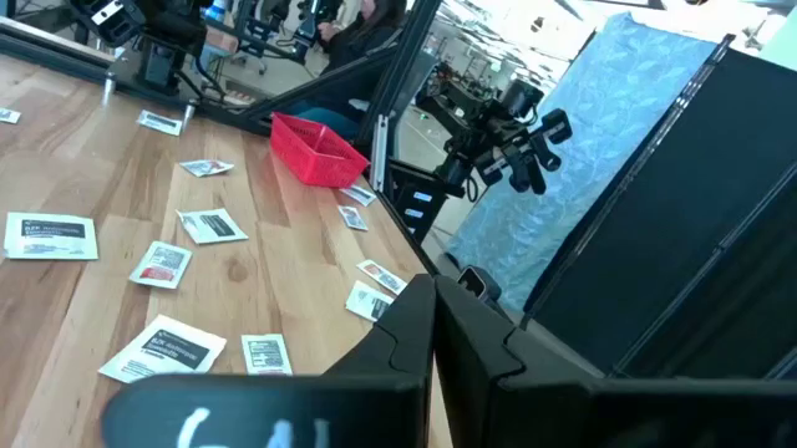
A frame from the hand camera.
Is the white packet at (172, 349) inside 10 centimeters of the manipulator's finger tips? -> No.
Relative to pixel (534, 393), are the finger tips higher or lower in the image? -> Higher.
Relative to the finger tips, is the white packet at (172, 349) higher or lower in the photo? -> Lower.
